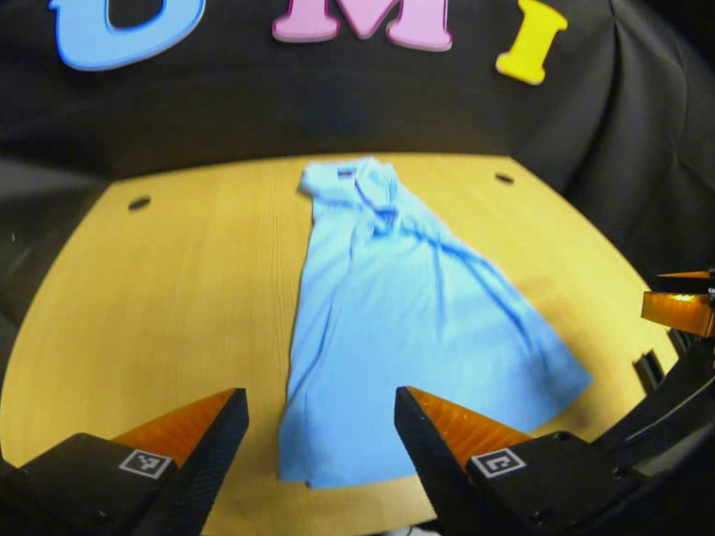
Q1. distance from camera to the point at (100, 156)? [centimeters]
A1. 44.2

Q2. At which pixel can you see the light blue shirt, and how far away, in centimeters?
A2. (398, 317), 35.4 centimetres

Q3. Check whether the camera can see a yellow wooden table. (Y/N)
A3. Y

